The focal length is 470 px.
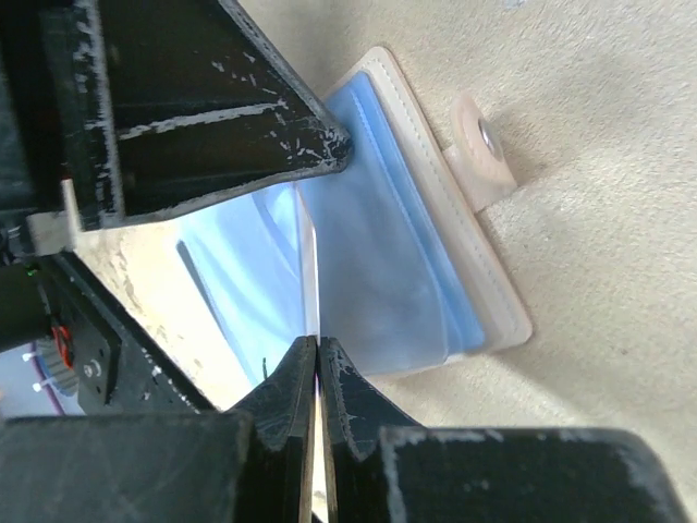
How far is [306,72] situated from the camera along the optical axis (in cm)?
17.4

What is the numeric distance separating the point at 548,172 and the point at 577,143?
0.010 m

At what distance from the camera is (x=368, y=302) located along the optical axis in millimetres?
173

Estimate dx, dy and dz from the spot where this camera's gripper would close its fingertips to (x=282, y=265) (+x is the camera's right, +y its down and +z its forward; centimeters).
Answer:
(-1.9, -2.7, 5.1)

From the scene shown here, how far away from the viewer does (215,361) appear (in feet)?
0.857

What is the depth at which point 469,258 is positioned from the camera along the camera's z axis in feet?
0.503

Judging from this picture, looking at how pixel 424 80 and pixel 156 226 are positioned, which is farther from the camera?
pixel 156 226

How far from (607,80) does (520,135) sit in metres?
0.024

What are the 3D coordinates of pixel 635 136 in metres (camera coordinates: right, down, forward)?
(0.071, -0.031, 0.120)

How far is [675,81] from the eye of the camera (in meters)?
0.113

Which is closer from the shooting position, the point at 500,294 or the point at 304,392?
the point at 304,392

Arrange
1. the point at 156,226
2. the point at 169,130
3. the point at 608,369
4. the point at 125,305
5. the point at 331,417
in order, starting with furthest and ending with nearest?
the point at 125,305 > the point at 156,226 > the point at 608,369 > the point at 169,130 > the point at 331,417

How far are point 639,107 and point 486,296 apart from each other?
0.066 m

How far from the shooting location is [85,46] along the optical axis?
89mm

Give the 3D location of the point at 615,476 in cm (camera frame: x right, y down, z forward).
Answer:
(1.8, 1.4, 3.1)

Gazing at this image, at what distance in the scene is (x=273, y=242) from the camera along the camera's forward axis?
19.9 centimetres

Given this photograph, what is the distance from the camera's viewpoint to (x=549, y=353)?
5.77 inches

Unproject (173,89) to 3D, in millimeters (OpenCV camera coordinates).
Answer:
(-44, -43, 116)

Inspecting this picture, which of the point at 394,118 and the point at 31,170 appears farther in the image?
the point at 394,118

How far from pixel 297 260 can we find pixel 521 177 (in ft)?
0.301

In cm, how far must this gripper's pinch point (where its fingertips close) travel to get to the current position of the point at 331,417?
6.7

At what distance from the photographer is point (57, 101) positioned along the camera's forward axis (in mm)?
91

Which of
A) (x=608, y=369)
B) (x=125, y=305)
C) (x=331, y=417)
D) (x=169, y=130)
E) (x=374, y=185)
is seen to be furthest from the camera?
(x=125, y=305)

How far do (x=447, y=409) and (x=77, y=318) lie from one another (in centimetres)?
27.8

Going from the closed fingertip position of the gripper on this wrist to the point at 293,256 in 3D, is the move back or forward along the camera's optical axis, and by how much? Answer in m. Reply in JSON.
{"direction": "forward", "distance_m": 0.047}

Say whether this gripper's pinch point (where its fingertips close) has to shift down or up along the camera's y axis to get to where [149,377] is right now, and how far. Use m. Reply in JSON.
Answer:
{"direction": "down", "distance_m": 0.049}

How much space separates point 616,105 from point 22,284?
38.1cm
